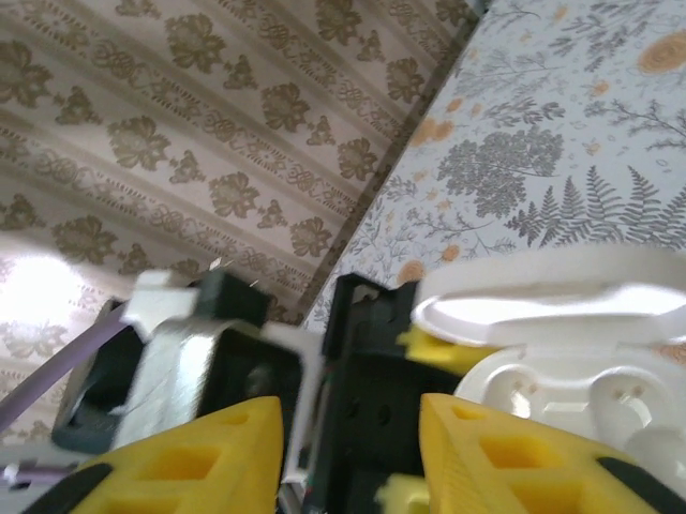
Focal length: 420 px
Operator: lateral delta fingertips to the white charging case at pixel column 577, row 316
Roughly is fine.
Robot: Close to 6 cm right.
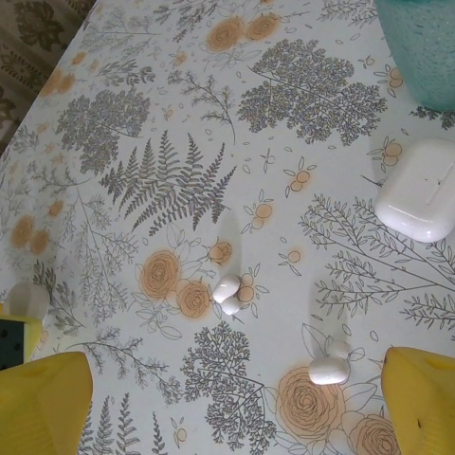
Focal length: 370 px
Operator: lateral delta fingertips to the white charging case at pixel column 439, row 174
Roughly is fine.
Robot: Close to 11 cm right.
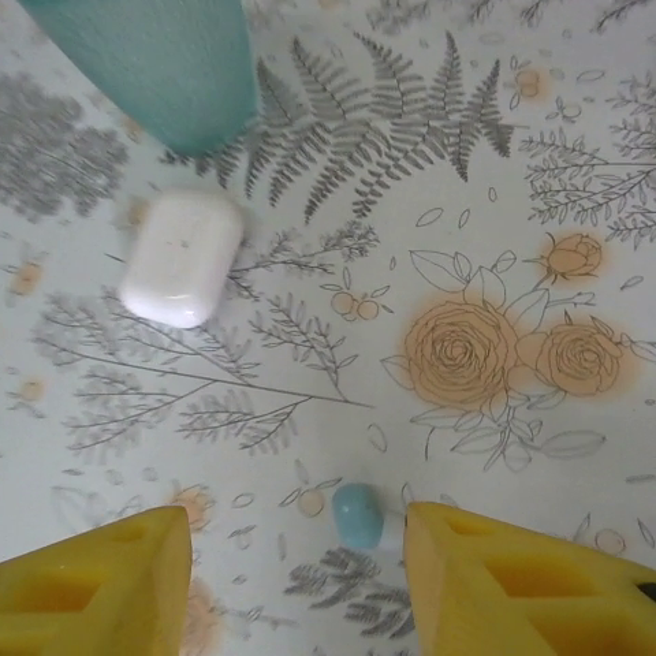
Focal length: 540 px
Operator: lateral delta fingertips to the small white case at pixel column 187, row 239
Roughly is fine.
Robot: Close to 4 cm left.
